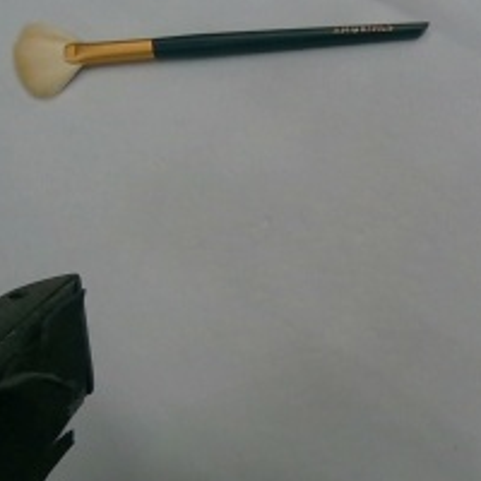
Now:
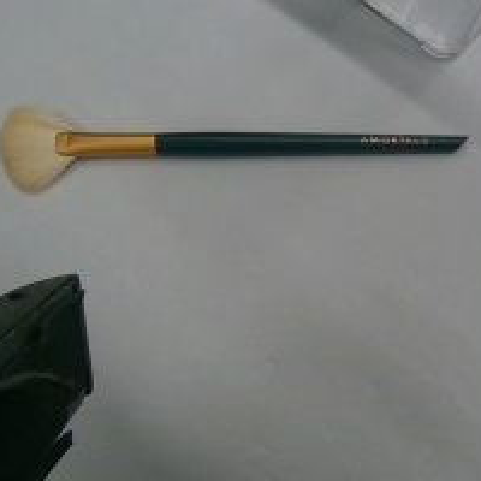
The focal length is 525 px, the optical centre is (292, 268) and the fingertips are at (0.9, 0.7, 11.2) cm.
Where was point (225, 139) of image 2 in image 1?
[214, 39]
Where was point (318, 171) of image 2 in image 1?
[298, 62]
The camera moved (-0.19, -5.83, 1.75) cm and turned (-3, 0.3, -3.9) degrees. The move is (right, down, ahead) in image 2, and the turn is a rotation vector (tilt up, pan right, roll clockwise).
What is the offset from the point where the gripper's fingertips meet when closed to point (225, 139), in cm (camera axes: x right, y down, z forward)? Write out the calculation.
Match in image 1: (214, 39)
Lens distortion: small
Corrected for the turn = (214, 39) rotated by (3, -0.3, 3.9) degrees = (226, 0)
Disparity in y = 0 − 139 = -139 px
Pixels from centre = 0 − 268 = -268 px
Depth = (focal length × move down − pixels from centre × move ahead) ÷ disparity = (525 × (-5.83) − (-268) × 1.75) ÷ (-139) = (-3060.75 − (-469)) ÷ (-139) = -2591.75 ÷ (-139) = 18.6 cm
Right of the camera = (x − centre x) × depth ÷ focal length = (225 − 292) × 18.6 ÷ 525 = -2.4 cm
Down from the camera = (y − centre y) × depth ÷ focal length = (139 − 268) × 18.6 ÷ 525 = -4.6 cm
Offset = (right, down, depth) − fingertips = (-2.4, -4.6, 18.6) − (0.9, 0.7, 11.2) = (-3.3, -5.3, 7.4) cm
Would closing now pinch that exact spot? no
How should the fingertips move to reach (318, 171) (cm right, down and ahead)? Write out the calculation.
Match in image 1: (298, 62)
Lens distortion: small
Corrected for the turn = (298, 62) rotated by (3, -0.3, 3.9) degrees = (311, 30)
Disparity in y = 30 − 171 = -141 px
Pixels from centre = 30 − 268 = -238 px
Depth = (focal length × move down − pixels from centre × move ahead) ÷ disparity = (525 × (-5.83) − (-238) × 1.75) ÷ (-141) = (-3060.75 − (-416.5)) ÷ (-141) = -2644.25 ÷ (-141) = 18.8 cm
Right of the camera = (x − centre x) × depth ÷ focal length = (318 − 292) × 18.8 ÷ 525 = 0.9 cm
Down from the camera = (y − centre y) × depth ÷ focal length = (171 − 268) × 18.8 ÷ 525 = -3.5 cm
Offset = (right, down, depth) − fingertips = (0.9, -3.5, 18.8) − (0.9, 0.7, 11.2) = (0.0, -4.2, 7.6) cm
Would closing now pinch that exact spot? no
